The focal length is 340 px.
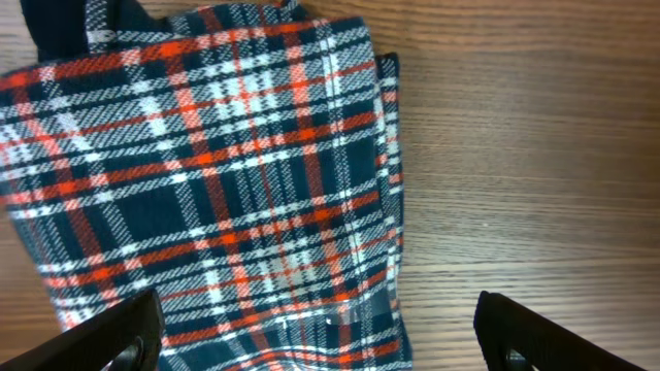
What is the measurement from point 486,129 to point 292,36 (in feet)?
0.377

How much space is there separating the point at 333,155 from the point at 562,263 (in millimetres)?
171

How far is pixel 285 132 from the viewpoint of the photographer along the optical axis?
12.5cm

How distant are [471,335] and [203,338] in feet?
0.557

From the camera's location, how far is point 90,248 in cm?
12.6

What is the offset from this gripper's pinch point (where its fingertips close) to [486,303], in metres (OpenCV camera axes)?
(0.044, -0.002, -0.003)

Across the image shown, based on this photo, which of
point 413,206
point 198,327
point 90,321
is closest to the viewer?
point 90,321

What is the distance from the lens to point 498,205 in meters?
0.189

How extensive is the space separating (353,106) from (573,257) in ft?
0.584

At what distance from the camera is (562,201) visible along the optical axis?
0.626 feet

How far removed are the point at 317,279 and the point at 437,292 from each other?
0.328ft

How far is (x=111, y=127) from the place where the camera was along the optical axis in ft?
0.365

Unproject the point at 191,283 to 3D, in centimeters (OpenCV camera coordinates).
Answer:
(-5.5, 4.1, 13.6)

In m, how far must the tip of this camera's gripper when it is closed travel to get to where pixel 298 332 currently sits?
0.067

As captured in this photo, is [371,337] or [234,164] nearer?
[234,164]

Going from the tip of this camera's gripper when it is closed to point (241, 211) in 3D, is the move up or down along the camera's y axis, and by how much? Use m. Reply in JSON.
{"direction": "up", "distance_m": 0.024}

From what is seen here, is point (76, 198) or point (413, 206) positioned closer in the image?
point (76, 198)

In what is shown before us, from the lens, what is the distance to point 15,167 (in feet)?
0.385

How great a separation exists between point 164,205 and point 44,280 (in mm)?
59

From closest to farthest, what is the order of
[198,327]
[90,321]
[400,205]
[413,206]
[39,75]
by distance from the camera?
[90,321] → [39,75] → [198,327] → [400,205] → [413,206]

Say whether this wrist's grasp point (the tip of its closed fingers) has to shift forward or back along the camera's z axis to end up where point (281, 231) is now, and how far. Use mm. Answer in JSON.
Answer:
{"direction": "forward", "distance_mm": 41}

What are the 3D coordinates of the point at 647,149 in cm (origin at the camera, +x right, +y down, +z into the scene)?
(17.7, -1.9, 18.3)

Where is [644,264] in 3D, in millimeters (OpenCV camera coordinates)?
(199, 50, 208)

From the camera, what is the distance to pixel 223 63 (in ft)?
0.359

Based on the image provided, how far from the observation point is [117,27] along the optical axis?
4.15 inches

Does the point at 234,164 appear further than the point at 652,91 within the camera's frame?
No

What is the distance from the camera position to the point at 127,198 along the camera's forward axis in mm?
122
